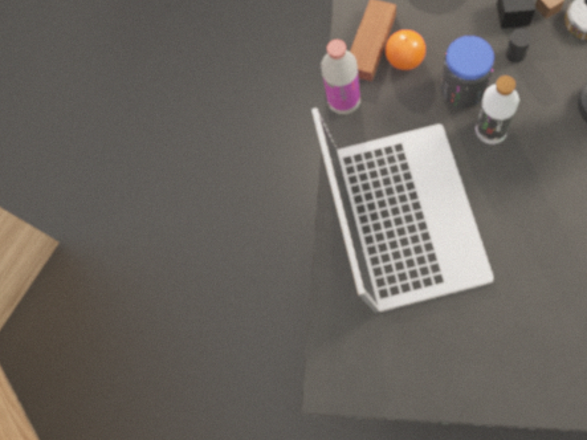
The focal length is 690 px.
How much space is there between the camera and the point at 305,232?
2189 mm

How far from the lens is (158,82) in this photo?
2.418m

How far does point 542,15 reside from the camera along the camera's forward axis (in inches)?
50.72

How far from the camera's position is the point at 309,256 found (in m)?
2.165

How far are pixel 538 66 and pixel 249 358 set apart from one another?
4.056 ft

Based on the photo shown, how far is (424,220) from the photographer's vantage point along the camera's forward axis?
119.1cm

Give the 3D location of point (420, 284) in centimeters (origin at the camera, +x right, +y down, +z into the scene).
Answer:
(21.3, 10.7, 116.0)

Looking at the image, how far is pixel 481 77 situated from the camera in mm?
1154

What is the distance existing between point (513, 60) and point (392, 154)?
298mm

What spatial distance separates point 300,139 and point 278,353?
2.242 ft

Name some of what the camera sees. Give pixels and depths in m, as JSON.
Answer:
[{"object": "block", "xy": [549, 3], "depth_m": 1.255}]

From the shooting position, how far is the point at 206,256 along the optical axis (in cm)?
221.0

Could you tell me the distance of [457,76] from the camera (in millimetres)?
1156

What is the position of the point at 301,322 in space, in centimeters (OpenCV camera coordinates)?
(2.7, 30.4, 210.9)

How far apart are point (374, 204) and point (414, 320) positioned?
0.680 ft
